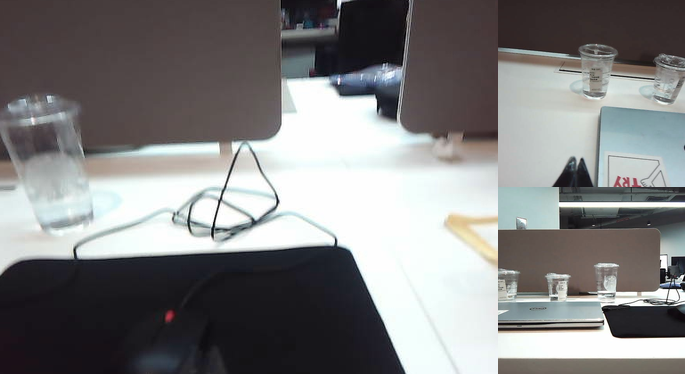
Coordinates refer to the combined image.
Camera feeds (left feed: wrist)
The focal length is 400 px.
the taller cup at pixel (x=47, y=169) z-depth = 453 mm
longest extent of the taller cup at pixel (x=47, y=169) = 166 mm
